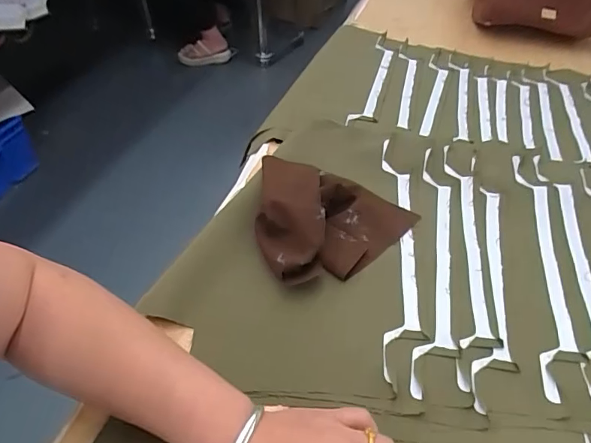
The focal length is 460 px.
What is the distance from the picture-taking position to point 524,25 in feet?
2.690

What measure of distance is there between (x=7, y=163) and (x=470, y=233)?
5.083 feet

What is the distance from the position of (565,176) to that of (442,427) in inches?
14.05

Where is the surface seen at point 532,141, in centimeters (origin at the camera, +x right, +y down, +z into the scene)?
(32.1, -10.8, 60.3)

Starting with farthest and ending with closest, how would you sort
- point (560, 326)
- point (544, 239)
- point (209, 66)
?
point (209, 66), point (544, 239), point (560, 326)

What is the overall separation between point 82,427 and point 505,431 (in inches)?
13.04

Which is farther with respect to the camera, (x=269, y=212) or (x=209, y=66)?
(x=209, y=66)

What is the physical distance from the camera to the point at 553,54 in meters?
0.816

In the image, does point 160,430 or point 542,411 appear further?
point 542,411

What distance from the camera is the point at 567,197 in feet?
1.739

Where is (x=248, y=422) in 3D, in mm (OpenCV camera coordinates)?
(-31, 135, 312)

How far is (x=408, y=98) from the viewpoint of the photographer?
69.8 centimetres

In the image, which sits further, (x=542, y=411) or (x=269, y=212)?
(x=269, y=212)

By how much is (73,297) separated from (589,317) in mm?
455

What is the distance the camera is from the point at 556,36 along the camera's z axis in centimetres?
81.3

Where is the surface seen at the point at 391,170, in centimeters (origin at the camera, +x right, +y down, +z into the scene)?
(12.1, -6.5, 57.2)

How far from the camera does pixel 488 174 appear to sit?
0.553 m

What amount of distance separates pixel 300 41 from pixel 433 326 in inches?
80.66

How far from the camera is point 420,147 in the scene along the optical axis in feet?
1.921

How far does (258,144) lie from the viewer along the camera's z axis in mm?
644

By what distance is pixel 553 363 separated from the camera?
0.402 meters

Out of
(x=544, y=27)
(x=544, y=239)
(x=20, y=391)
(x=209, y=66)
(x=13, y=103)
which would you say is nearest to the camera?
(x=20, y=391)

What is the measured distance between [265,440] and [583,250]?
0.395m
